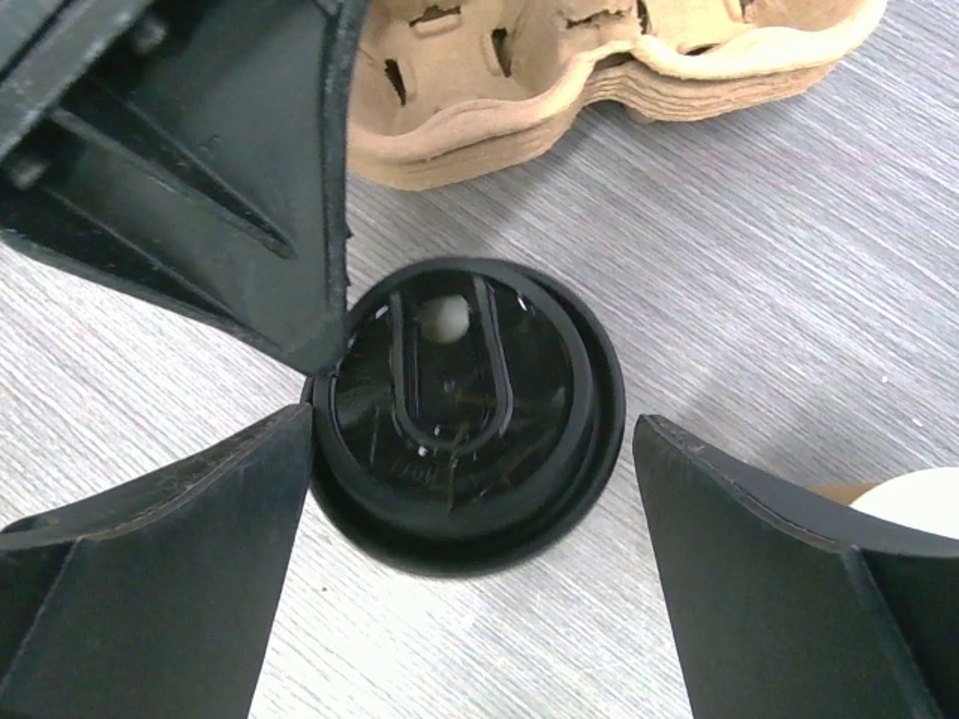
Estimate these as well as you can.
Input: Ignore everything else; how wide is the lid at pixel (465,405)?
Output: I'd estimate 79 mm.
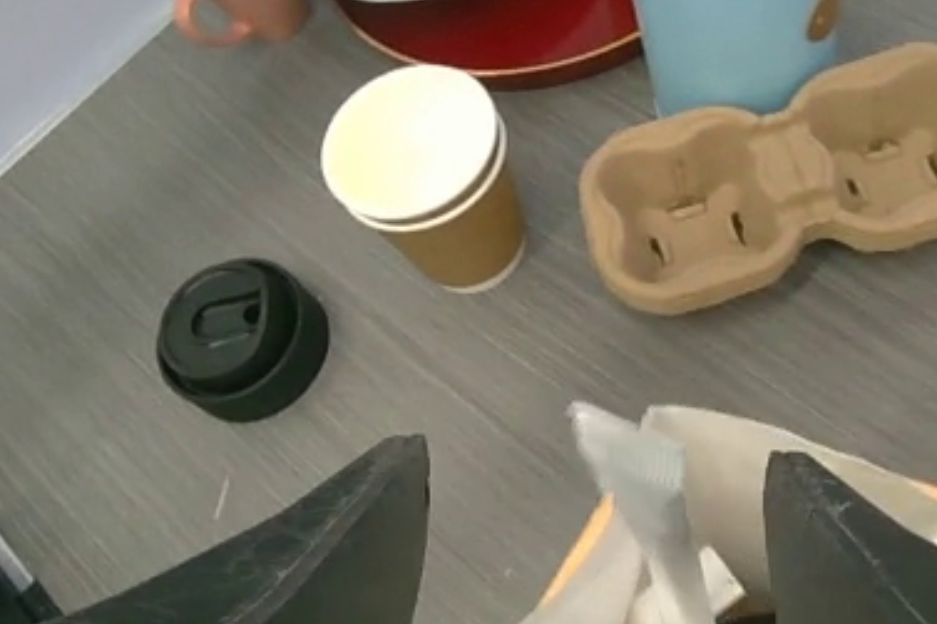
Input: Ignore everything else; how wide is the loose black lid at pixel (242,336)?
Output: I'd estimate 89 mm.
